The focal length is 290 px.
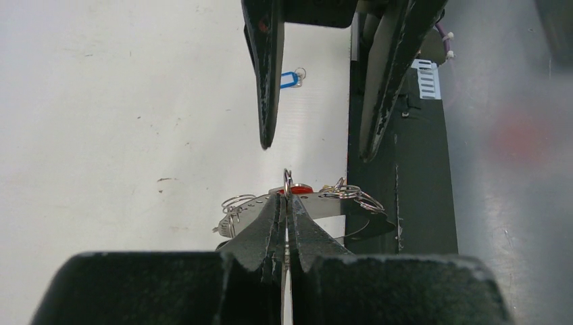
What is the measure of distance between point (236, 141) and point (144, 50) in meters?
0.227

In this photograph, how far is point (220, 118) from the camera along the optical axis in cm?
40.7

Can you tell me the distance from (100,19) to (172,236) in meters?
0.400

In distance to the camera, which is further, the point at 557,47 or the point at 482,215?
the point at 557,47

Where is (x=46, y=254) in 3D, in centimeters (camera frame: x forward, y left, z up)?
(34.4, 29.0, -10.5)

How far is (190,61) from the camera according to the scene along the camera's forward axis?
447 mm

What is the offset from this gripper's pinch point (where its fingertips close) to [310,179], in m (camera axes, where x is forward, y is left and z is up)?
(0.220, -0.027, 0.001)

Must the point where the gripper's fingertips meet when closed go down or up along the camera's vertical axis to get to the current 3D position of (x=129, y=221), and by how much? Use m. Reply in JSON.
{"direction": "down", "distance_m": 0.049}

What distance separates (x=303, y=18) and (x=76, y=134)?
0.391m

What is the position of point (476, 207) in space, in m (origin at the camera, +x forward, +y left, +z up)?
(0.350, -0.223, -0.050)

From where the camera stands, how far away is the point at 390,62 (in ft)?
0.395

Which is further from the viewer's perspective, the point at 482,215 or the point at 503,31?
the point at 503,31

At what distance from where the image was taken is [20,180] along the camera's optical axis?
38.1 cm

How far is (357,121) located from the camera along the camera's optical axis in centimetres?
39.9

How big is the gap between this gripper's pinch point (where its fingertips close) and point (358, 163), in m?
0.245

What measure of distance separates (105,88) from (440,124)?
48.4cm

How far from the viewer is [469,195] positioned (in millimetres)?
356

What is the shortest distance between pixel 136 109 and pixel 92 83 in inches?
3.59

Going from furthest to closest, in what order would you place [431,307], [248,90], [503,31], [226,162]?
[503,31] > [248,90] > [226,162] > [431,307]

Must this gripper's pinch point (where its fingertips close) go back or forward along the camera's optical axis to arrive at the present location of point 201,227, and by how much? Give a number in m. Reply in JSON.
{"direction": "forward", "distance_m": 0.201}

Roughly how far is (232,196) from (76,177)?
0.210m

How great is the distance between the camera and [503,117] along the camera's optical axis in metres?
0.397

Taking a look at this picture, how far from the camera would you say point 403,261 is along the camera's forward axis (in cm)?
3.4

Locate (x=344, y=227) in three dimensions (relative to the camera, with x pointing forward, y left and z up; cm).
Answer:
(34.6, -6.3, -7.3)

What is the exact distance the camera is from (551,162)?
370 millimetres

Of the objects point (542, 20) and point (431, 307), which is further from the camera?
point (542, 20)

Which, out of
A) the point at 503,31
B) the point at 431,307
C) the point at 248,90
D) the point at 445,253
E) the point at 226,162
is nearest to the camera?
the point at 431,307
